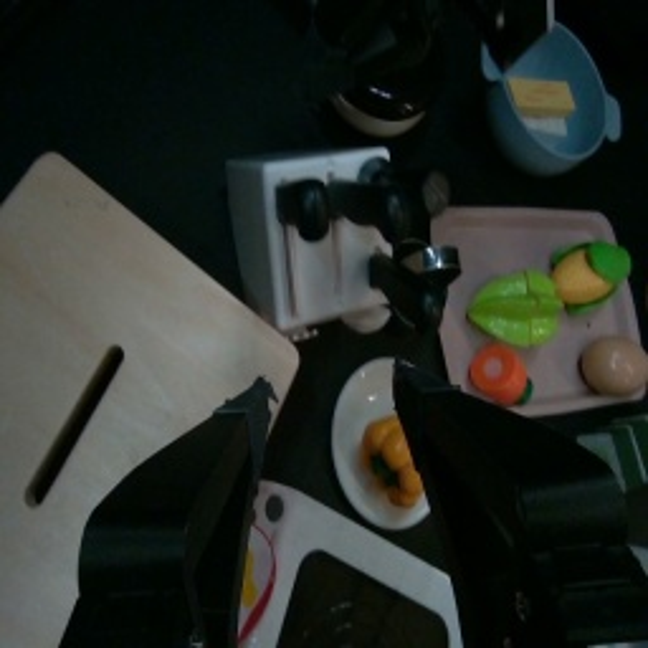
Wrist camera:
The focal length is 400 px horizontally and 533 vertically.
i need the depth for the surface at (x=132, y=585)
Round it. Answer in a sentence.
Judging by eye, the surface at (x=132, y=585) is 7 cm from the camera.
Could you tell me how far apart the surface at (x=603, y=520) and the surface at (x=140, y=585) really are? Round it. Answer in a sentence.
The real-world distance between the surface at (x=603, y=520) and the surface at (x=140, y=585) is approximately 8 cm.
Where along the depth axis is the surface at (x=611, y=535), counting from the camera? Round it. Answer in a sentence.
The distance from the camera to the surface at (x=611, y=535) is 7 cm.
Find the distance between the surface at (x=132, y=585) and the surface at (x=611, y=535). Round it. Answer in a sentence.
The 3D distance between the surface at (x=132, y=585) and the surface at (x=611, y=535) comes to 9 cm.
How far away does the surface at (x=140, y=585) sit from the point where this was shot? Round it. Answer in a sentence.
The range from the camera to the surface at (x=140, y=585) is 7 cm.
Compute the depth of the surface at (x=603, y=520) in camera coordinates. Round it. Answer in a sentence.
The camera is separated from the surface at (x=603, y=520) by 7 cm.
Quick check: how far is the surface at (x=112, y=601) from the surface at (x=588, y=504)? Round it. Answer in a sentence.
The actual distance between the surface at (x=112, y=601) and the surface at (x=588, y=504) is close to 9 cm.
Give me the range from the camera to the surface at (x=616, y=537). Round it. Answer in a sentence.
Along the camera's viewing axis, the surface at (x=616, y=537) is 7 cm out.
